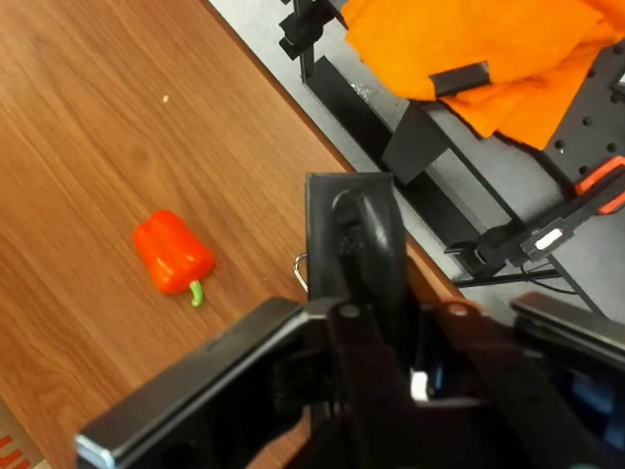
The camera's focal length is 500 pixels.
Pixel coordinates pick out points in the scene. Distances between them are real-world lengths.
1. How far is point x=250, y=206 from point x=110, y=175?
120 mm
2. Camera distance of point x=450, y=442?
84 mm
3. If you stretched a string from point x=384, y=26 straight to point x=70, y=283, how long would it be?
322 mm
4. Can you tell how far point x=70, y=283 is from the camera?
407 mm
5. please estimate depth for point x=250, y=206
399 mm
